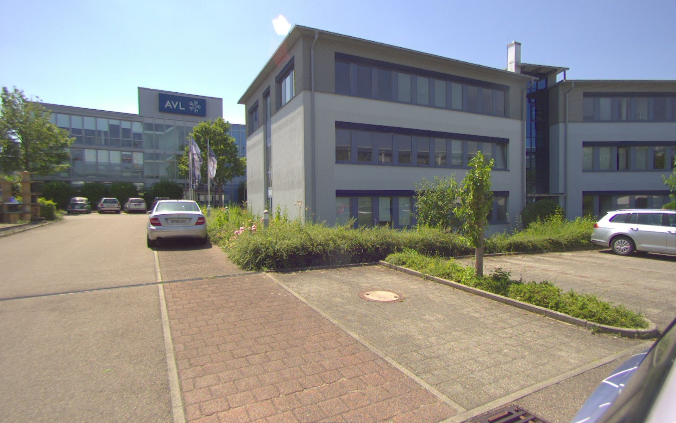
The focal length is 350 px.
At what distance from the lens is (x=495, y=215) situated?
21.7 metres

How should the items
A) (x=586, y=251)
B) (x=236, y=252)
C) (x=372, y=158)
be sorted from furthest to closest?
(x=372, y=158)
(x=586, y=251)
(x=236, y=252)

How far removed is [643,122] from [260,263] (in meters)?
28.1

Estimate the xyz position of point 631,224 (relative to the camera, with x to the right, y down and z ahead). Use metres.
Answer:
(9.48, 0.53, 11.12)

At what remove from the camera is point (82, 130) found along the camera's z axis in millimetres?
39835

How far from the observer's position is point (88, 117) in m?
40.3

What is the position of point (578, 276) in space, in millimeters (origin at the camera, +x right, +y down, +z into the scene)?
(5223, 1418, 7442)

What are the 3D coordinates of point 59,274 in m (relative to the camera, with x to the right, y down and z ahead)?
(-5.38, 1.25, 6.85)

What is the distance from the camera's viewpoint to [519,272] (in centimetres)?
780

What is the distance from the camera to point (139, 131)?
4331cm

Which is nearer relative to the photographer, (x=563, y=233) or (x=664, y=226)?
(x=664, y=226)

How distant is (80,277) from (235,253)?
2.94 m

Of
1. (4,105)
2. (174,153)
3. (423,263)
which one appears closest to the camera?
(423,263)

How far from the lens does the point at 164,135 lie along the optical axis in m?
44.5

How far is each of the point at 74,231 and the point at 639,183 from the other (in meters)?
33.3

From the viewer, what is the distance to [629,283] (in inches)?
272

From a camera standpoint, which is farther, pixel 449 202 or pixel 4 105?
pixel 4 105

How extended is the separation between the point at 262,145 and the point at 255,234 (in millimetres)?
15263

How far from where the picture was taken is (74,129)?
4614cm

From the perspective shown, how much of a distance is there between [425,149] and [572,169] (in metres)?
11.5

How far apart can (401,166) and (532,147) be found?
11.6m

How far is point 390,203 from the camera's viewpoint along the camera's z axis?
18.5 m
